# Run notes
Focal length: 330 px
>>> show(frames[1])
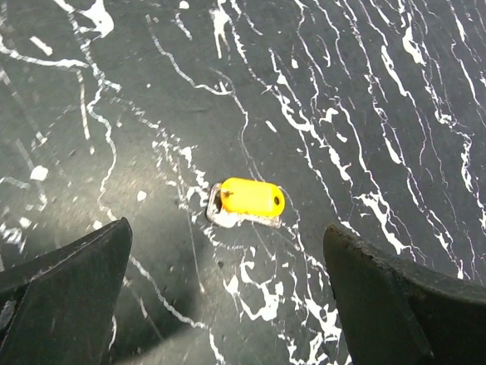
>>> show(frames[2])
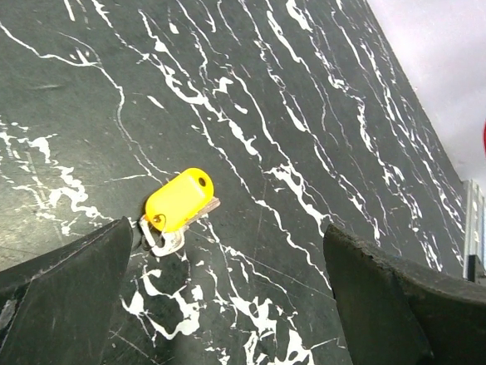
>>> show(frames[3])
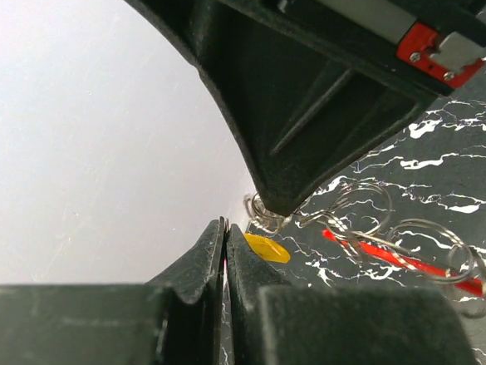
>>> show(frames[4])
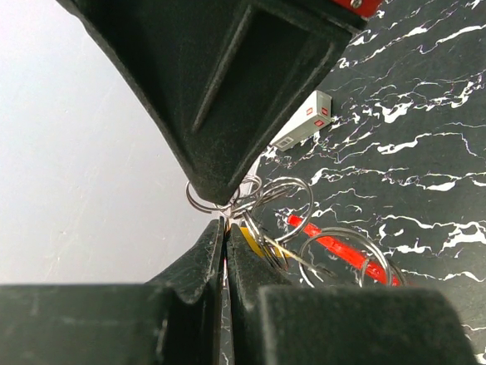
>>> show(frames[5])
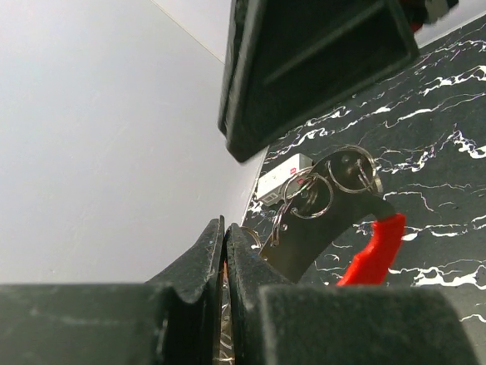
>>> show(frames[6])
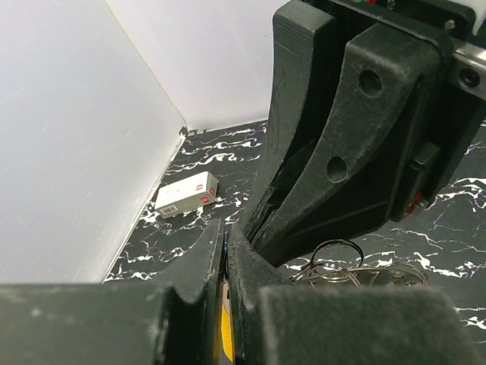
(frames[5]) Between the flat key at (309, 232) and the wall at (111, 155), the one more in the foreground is the flat key.
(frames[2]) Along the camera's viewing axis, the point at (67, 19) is 6.3 inches out.
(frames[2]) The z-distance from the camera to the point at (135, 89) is 6.9 inches.
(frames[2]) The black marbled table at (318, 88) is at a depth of 12.6 inches.
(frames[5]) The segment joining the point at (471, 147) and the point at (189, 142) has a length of 19.8 inches.
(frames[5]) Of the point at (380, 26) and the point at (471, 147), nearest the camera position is the point at (380, 26).
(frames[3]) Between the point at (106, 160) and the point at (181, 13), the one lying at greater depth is the point at (106, 160).
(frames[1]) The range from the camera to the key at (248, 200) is 7.8 inches.
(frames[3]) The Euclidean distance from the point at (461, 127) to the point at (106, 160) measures 20.1 inches.
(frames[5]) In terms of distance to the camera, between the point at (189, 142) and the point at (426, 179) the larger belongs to the point at (189, 142).
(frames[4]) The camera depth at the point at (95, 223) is 21.1 inches.
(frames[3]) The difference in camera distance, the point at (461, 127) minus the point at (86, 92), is -5.4 inches.
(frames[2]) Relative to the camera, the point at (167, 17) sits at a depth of 8.2 inches.
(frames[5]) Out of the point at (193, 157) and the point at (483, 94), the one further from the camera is the point at (193, 157).
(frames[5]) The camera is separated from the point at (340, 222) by 6.4 inches.
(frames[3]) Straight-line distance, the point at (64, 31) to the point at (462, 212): 23.8 inches.
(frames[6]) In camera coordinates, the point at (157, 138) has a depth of 30.5 inches.
